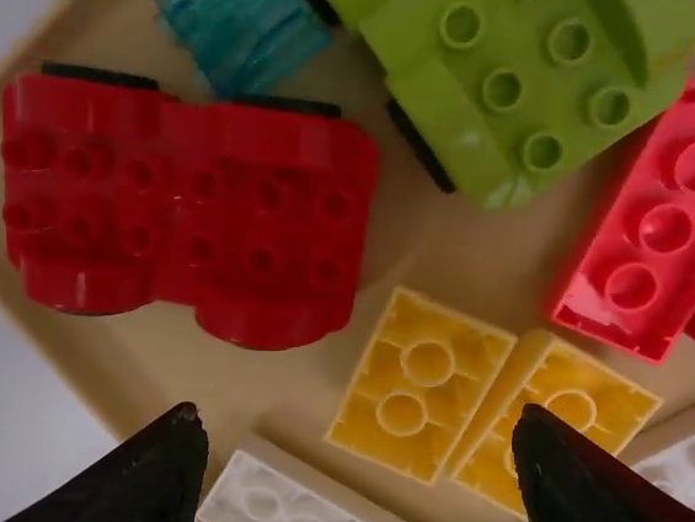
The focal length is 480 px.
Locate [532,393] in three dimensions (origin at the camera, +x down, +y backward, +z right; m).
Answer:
(0.034, -0.123, 0.048)

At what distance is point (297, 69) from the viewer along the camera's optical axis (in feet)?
0.42

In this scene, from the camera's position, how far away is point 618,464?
68 millimetres

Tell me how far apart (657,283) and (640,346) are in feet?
0.06

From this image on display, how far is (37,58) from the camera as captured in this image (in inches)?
5.13

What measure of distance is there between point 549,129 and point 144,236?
10.0 centimetres

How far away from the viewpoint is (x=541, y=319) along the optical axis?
0.454 feet

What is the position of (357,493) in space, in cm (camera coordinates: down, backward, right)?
(7.8, -16.1, 0.3)

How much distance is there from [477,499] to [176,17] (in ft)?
0.54

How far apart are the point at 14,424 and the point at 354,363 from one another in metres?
0.13

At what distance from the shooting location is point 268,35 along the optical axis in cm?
10.6

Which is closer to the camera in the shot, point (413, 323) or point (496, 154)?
point (496, 154)

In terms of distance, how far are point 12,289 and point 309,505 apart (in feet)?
0.37

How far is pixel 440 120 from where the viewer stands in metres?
0.10

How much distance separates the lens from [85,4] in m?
0.12

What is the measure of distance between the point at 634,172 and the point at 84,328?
16.5 cm

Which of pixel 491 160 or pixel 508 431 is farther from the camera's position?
pixel 508 431

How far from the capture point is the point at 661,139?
116 mm

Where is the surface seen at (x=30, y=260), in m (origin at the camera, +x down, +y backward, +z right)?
(0.000, -0.122, -0.080)

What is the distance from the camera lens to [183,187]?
0.372ft

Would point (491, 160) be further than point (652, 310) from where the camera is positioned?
No
